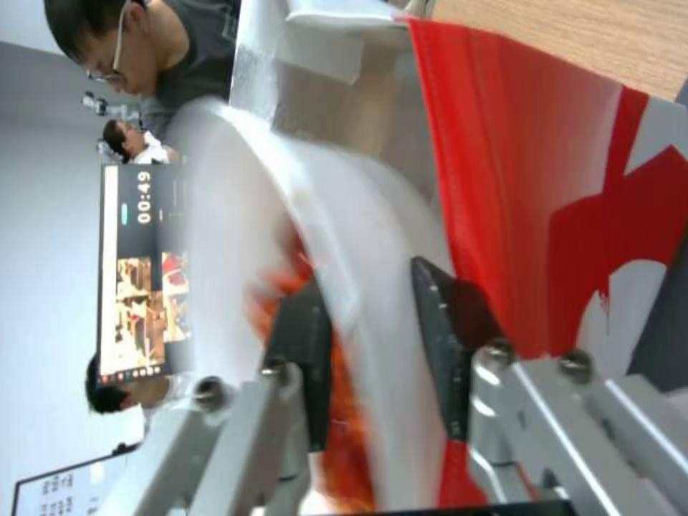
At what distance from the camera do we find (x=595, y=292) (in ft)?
0.673

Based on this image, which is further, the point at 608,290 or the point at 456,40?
the point at 608,290

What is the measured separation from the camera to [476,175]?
14.4 cm

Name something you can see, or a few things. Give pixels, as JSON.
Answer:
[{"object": "container wall", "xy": [372, 236]}]

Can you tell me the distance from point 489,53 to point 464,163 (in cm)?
4.0

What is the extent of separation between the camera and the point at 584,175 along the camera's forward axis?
186 millimetres

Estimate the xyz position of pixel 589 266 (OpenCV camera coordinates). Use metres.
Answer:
(0.139, 0.004, 0.197)

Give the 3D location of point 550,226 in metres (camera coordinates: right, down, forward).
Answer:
(0.101, -0.012, 0.171)

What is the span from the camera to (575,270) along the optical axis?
0.618 ft

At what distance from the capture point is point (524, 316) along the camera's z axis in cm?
14.8

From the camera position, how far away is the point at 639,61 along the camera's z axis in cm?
29.9

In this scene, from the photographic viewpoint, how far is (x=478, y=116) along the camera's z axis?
14.5cm

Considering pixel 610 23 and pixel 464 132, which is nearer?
pixel 464 132

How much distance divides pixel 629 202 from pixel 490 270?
14.2cm

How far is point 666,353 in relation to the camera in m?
0.278

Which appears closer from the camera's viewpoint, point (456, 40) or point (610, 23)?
point (456, 40)

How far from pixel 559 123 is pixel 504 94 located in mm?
42

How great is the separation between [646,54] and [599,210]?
0.187 m
